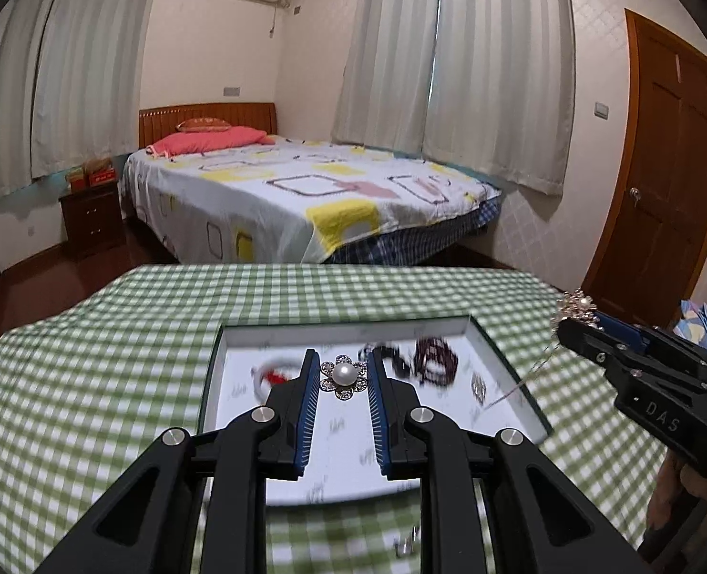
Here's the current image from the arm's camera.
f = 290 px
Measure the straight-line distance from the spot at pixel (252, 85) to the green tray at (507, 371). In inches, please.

Just about 119.9 inches.

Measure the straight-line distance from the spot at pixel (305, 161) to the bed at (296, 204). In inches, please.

Just about 29.0 inches.

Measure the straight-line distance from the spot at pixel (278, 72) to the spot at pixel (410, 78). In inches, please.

Just about 61.8 inches.

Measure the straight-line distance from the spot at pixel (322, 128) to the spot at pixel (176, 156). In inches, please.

Just about 50.3 inches.

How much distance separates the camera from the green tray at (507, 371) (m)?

I'd estimate 0.310 metres.

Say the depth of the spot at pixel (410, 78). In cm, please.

It's 154.6 centimetres away.

